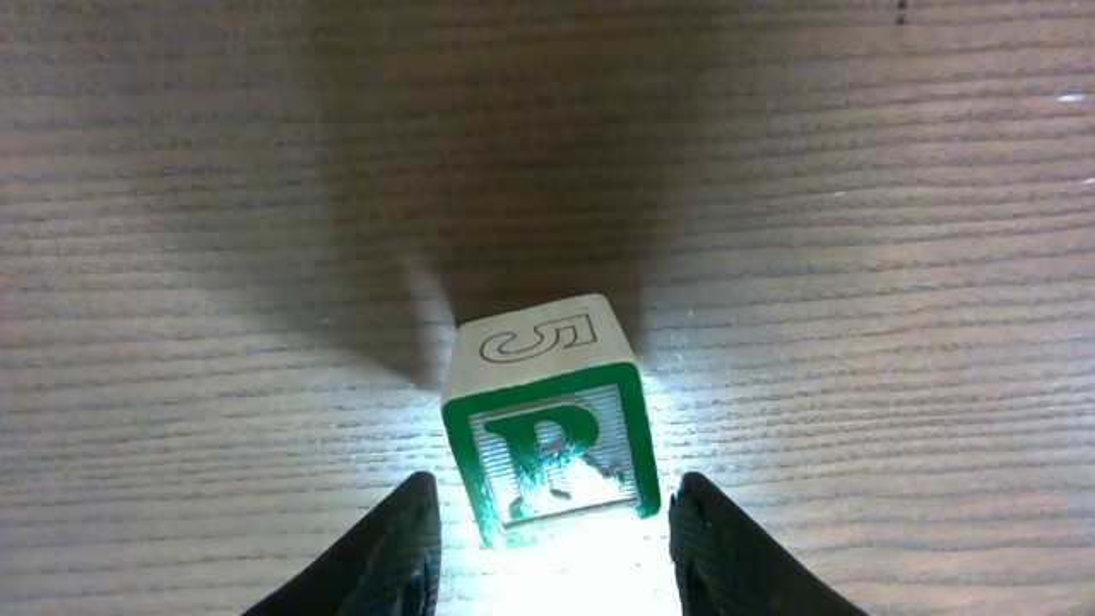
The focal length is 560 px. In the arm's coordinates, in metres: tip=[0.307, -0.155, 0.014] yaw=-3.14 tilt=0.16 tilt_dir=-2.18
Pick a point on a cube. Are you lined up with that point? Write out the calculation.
Cube: at (541, 404)
Going straight down, the gripper lands at: (546, 505)
Offset right in the picture ≈ -0.002 m
Offset up in the picture ≈ 0.023 m
Picture right, in the arm's axes = (cos(yaw), sin(yaw)) = (cos(-3.14), sin(-3.14)) = (-1.000, -0.002)
Picture up, in the arm's axes = (-sin(yaw), cos(yaw)) = (0.002, -1.000)
Move = offset right × picture right + offset up × picture up = -0.002 × (-1.000, -0.002) + 0.023 × (0.002, -1.000) = (0.002, -0.023) m
Target = tip + move = (0.307, -0.155) + (0.002, -0.023) = (0.309, -0.178) m
Length of the move = √(0.002² + (-0.023)²) = 0.023 m
Lined up (within 0.02 m)? 0.023 ≥ 0.02, so no
